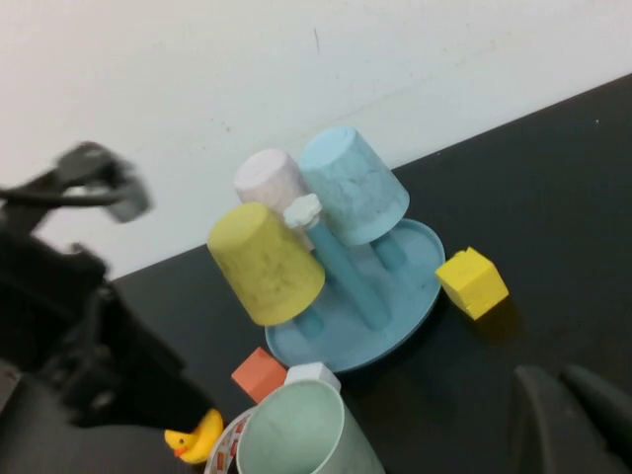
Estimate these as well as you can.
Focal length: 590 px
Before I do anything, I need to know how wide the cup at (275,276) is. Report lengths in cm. 5.4 centimeters
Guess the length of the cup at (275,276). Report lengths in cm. 8.3 centimeters
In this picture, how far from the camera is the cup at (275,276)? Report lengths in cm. 39.1 centimeters
